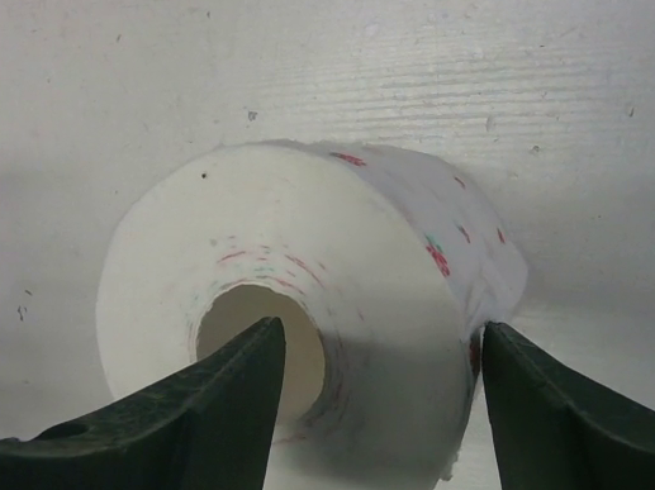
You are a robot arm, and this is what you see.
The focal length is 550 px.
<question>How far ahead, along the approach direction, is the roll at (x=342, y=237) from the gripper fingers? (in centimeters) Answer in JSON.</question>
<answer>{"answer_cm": 0.7}</answer>
